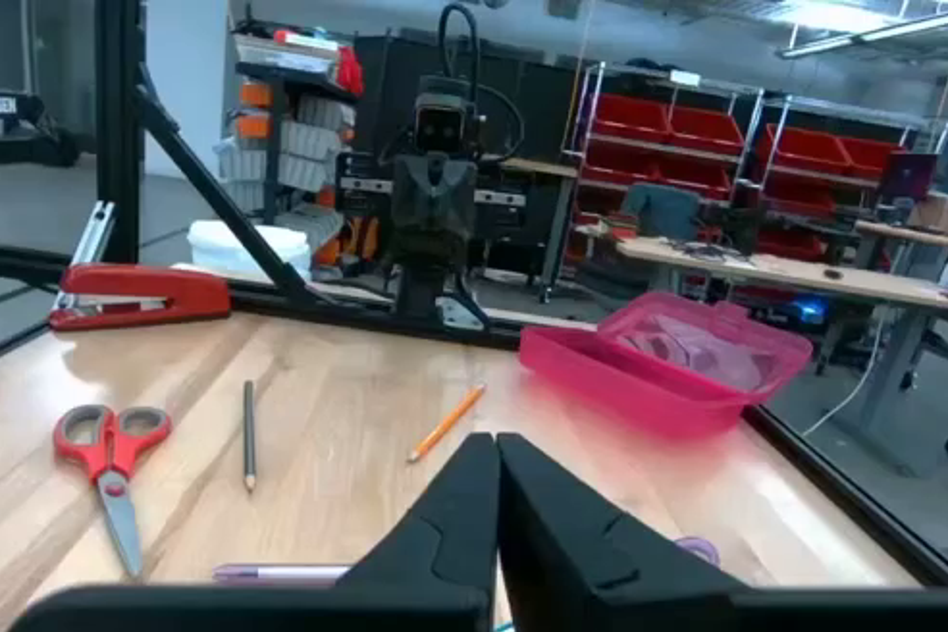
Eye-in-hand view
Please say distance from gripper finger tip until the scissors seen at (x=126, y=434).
0.39 metres
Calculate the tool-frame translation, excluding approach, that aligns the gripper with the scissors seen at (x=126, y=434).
left by 0.22 metres, then down by 0.15 metres
